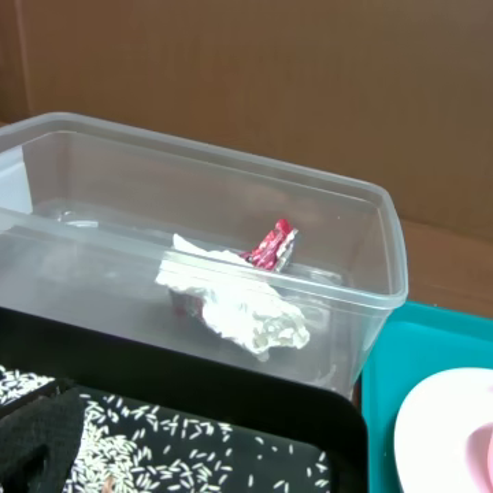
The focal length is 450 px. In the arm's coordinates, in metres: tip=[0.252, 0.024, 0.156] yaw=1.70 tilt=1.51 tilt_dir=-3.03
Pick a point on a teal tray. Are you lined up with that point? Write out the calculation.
Teal tray: at (434, 340)
Spot straight below the gripper: below the image
Offset right in the image ≈ 0.163 m
Offset up in the image ≈ 0.238 m
Image right, in the arm's axes = (cos(yaw), sin(yaw)) = (cos(1.70), sin(1.70)) = (-0.129, 0.992)
Image up, in the arm's axes = (-sin(yaw), cos(yaw)) = (-0.992, -0.129)
Move = offset right · image right + offset up · image up = 0.163 · (-0.129, 0.992) + 0.238 · (-0.992, -0.129) = (-0.257, 0.131) m
New position = tip + move = (0.252, 0.024) + (-0.257, 0.131) = (-0.005, 0.155) m
Distance to move = √((-0.257)² + 0.131²) = 0.288 m
Lined up (within 0.02 m)? 0.288 ≥ 0.02, so no
